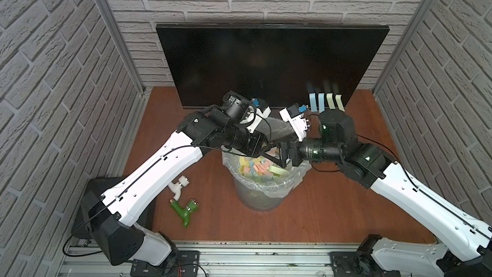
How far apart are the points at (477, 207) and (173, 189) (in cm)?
95.3
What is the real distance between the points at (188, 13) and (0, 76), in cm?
60.7
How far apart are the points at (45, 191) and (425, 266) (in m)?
0.941
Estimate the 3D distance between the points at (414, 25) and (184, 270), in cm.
119.1
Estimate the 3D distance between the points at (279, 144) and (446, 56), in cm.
69.5
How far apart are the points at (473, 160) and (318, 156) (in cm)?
52.7
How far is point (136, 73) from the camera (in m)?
1.175
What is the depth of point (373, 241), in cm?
66.8
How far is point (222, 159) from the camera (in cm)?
68.4
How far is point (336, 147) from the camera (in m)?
0.528
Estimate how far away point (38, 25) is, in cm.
64.1
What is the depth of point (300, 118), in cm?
60.8
